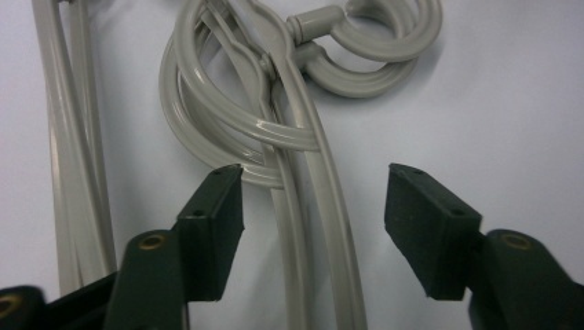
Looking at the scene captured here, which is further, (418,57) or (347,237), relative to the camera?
(418,57)

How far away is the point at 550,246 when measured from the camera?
0.127 meters

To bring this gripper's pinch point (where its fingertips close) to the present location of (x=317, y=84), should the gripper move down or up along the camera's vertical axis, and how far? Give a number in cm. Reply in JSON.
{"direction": "up", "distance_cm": 5.2}

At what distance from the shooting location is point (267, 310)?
12.8 centimetres

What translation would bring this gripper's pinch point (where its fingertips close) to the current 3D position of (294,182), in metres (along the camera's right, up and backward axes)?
(-0.009, 0.000, -0.023)

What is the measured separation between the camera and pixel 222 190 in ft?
0.267

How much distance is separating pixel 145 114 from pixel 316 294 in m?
0.134

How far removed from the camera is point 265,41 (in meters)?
0.141

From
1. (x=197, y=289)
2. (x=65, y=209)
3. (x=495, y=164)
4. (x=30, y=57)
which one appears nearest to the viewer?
(x=197, y=289)

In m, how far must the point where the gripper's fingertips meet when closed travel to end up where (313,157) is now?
0.011

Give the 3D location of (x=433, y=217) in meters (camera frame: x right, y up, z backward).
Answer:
(0.034, -0.013, -0.072)

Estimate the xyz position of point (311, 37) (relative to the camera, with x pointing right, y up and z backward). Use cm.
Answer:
(1.0, 6.3, -14.8)

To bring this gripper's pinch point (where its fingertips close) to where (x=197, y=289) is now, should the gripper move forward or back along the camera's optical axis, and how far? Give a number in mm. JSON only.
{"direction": "back", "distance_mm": 41}

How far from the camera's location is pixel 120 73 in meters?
0.184

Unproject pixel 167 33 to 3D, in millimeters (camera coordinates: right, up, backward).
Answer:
(-81, 86, -193)

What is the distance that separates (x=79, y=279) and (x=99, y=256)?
0.045 feet

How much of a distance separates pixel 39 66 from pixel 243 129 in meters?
0.167

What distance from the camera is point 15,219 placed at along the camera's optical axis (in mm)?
154

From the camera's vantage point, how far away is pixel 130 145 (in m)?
0.164

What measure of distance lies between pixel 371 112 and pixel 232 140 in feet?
0.244

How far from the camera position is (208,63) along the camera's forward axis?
0.590ft

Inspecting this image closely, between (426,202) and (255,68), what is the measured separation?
0.108 metres

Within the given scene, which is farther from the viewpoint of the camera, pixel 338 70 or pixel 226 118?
pixel 338 70

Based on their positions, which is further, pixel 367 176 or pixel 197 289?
pixel 367 176

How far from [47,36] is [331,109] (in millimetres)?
159

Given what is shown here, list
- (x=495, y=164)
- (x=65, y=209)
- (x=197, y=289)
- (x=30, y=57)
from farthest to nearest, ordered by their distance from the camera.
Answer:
(x=30, y=57) > (x=495, y=164) > (x=65, y=209) > (x=197, y=289)

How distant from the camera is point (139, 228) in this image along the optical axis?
0.479ft
